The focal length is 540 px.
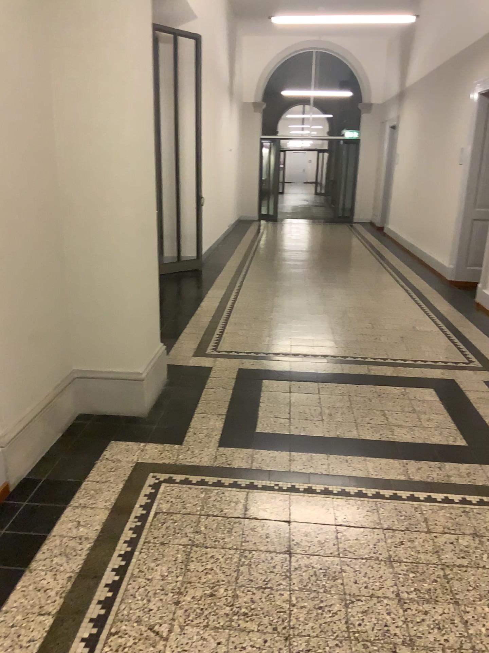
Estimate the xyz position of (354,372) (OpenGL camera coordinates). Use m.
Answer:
(0.84, -0.40, -4.10)

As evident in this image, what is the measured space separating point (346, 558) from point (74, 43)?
2.80 meters

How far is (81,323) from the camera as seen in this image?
3.25 m

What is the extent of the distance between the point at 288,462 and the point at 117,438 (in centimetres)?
97

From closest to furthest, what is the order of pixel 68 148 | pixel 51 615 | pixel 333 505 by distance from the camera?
pixel 51 615, pixel 333 505, pixel 68 148

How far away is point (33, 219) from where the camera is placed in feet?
8.78

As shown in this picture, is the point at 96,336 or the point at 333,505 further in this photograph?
the point at 96,336

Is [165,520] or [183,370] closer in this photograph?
[165,520]

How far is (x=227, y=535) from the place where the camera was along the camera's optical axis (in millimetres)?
2283

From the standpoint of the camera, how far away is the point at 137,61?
2.85 metres

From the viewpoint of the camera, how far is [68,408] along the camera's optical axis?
3.17 m

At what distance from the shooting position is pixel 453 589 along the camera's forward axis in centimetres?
203

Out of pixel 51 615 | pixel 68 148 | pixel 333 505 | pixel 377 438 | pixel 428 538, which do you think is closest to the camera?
pixel 51 615

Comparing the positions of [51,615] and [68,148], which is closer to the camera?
[51,615]

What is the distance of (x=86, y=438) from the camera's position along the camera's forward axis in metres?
3.05

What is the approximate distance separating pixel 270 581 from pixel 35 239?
1920 mm

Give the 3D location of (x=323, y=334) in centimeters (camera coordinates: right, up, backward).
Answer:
(73, -13, -491)

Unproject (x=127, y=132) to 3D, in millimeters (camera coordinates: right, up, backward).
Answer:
(-631, 1013, -2938)

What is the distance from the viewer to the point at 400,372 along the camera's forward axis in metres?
4.11

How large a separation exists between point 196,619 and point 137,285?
6.09ft

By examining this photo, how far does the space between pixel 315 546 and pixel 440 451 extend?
112 centimetres

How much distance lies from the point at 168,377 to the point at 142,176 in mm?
1526

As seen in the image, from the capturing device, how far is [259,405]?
3.53m
